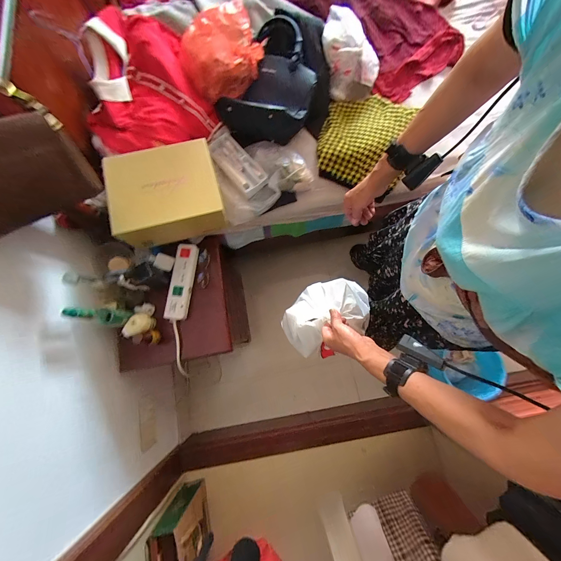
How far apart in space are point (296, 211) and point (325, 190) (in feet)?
0.381

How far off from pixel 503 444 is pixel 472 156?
304 millimetres

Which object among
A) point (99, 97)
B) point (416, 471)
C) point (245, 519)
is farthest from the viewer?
point (416, 471)

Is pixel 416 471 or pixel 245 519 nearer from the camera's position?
pixel 245 519

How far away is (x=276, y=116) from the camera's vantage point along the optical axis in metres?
0.766

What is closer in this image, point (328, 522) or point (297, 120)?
point (328, 522)

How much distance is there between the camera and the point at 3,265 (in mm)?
504

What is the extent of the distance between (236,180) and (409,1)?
984 millimetres

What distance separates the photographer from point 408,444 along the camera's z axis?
3.955 feet

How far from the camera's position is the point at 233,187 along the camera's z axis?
77.7 centimetres

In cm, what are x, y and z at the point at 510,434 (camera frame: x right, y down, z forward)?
(23.2, 15.5, 24.4)

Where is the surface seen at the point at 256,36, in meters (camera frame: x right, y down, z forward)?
(-0.078, -0.803, 0.798)

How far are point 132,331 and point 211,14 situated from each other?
0.974 meters

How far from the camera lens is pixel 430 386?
13.32 inches

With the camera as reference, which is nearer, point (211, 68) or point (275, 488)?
point (211, 68)

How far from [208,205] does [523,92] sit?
648 millimetres

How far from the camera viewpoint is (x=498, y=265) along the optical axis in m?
0.210

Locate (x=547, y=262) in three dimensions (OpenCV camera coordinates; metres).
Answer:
(0.193, -0.013, 0.175)

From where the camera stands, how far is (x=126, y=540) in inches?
25.56

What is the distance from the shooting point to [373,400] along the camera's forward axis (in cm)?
112.7

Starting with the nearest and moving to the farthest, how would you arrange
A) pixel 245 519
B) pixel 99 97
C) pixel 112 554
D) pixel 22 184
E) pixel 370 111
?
1. pixel 22 184
2. pixel 112 554
3. pixel 99 97
4. pixel 370 111
5. pixel 245 519

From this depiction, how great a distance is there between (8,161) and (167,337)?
0.580 m

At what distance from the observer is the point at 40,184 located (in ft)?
1.626
